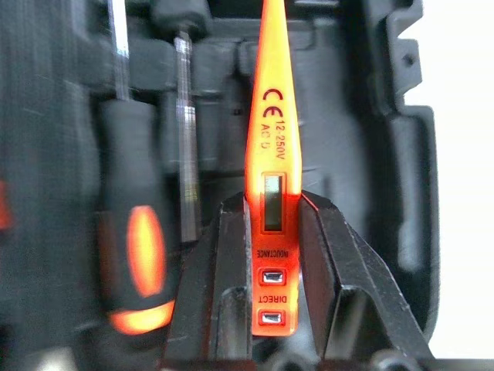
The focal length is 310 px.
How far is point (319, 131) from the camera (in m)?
0.144
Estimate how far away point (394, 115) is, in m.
0.131
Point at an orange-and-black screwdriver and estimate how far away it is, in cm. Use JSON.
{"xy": [136, 247], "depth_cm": 10.7}
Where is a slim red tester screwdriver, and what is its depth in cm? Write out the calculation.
Location: (271, 154)
Edges: (245, 168), (302, 168)
Size in pixels = 302 - 245 = 57 px
Real size ≈ 1.7 cm
Depth = focal length * real size / size in pixels = 310 * 1.7 / 57 = 9.2 cm
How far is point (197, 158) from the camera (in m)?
0.128
